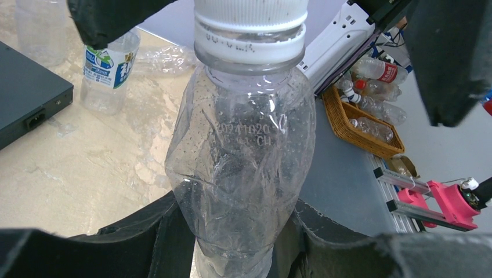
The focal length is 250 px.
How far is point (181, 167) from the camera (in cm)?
8.9
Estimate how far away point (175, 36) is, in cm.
70.3
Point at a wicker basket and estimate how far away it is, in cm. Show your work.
Location: (340, 111)
Endpoints: (324, 103), (398, 153)
Size in the image = sqrt((398 - 324)**2 + (153 - 103)**2) = 89 px
True size ~ 30.6 cm
Distance = focal length * true size / size in the image = 250 * 30.6 / 89 = 86.0 cm
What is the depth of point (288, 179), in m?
0.09
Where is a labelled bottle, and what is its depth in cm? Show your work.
Location: (376, 69)
Endpoints: (378, 79), (382, 60)
Size in the image = sqrt((382 - 378)**2 + (79 - 60)**2) = 19 px
True size ~ 6.3 cm
Distance = focal length * true size / size in the image = 250 * 6.3 / 19 = 82.9 cm
